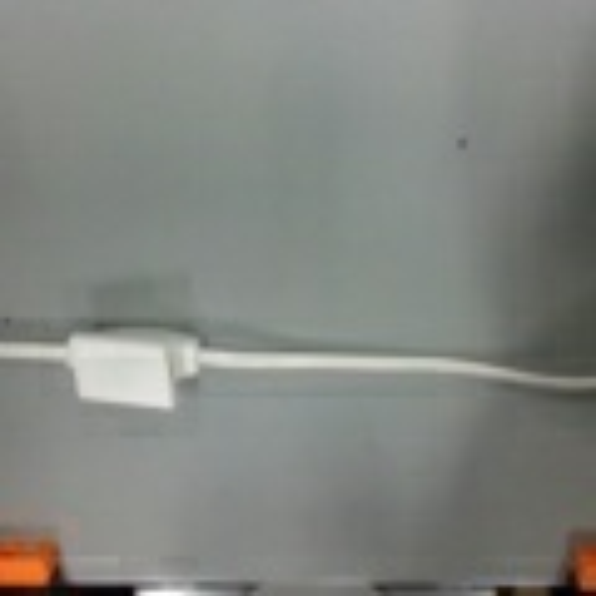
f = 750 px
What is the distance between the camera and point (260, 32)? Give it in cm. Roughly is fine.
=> Point (260, 32) is at a depth of 30 cm.
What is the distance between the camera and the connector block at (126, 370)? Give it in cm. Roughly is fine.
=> The connector block at (126, 370) is at a depth of 32 cm.
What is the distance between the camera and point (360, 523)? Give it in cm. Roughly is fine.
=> Point (360, 523) is at a depth of 38 cm.
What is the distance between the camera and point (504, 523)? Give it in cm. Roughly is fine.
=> Point (504, 523) is at a depth of 38 cm.
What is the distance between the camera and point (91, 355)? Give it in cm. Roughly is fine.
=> Point (91, 355) is at a depth of 32 cm.
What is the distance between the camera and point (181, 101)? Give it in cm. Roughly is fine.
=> Point (181, 101) is at a depth of 31 cm.
